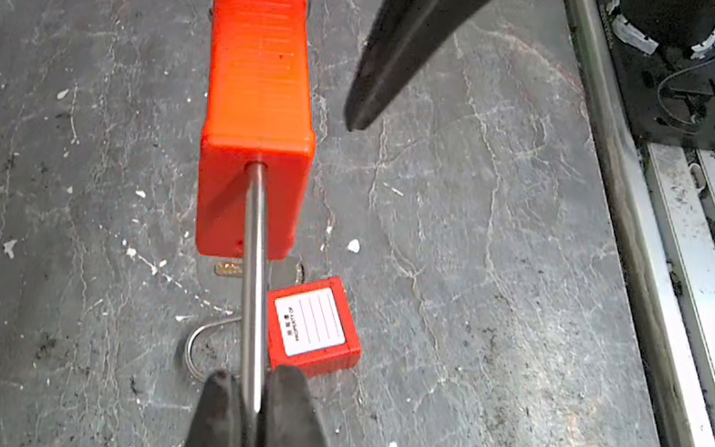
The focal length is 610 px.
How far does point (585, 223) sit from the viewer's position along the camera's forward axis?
0.40 meters

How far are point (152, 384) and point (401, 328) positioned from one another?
0.13m

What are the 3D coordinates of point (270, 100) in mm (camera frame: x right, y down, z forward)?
(-16, -22, 112)

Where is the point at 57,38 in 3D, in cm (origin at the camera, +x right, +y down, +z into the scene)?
(-23.0, -13.0, 42.7)

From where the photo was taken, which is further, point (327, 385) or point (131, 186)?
point (131, 186)

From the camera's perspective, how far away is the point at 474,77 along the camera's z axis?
1.484 ft

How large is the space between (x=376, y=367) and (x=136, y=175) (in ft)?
0.58

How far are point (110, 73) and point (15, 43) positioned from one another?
85 mm

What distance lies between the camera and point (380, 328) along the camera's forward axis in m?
0.36

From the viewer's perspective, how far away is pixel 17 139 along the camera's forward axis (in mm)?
381

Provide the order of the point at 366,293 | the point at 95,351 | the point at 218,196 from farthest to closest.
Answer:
the point at 366,293 > the point at 95,351 > the point at 218,196

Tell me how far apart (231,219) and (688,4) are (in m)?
0.41

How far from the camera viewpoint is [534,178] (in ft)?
1.36

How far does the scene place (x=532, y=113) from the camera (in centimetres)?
44.2

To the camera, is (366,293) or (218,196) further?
(366,293)

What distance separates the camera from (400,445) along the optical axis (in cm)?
33.1

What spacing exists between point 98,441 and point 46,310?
73mm

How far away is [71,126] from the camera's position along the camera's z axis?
0.39m

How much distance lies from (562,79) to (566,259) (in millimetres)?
136

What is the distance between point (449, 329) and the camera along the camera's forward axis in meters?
0.36

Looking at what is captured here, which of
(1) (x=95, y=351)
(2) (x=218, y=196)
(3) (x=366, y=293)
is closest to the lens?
(2) (x=218, y=196)

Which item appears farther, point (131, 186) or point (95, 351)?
point (131, 186)

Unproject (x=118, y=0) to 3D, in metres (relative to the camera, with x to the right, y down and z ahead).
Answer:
(-0.193, -0.166, 0.452)
